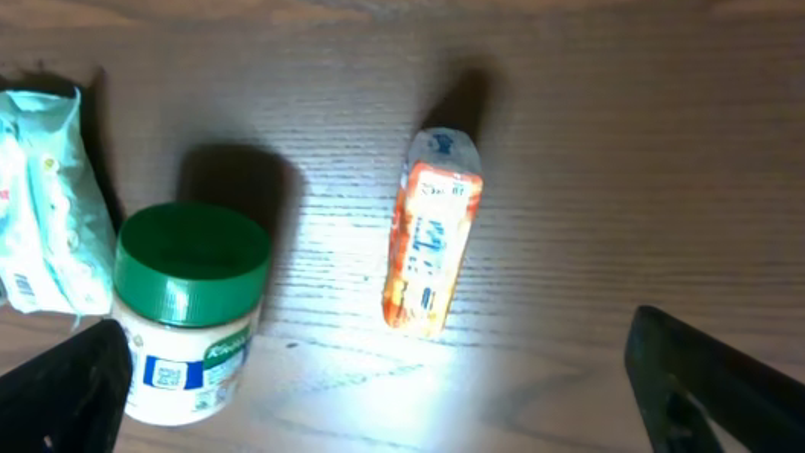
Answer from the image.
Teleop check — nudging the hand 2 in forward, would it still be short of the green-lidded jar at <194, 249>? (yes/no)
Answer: Yes
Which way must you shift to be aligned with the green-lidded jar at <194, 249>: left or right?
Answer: Left
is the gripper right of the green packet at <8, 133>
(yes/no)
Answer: Yes
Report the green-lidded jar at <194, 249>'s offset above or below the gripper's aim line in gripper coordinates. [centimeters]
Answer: Down 4.6 cm
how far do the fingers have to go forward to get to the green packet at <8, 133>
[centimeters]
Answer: About 14.7 cm
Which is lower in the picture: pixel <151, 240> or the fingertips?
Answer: The fingertips
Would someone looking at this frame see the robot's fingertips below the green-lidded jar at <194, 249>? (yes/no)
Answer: Yes
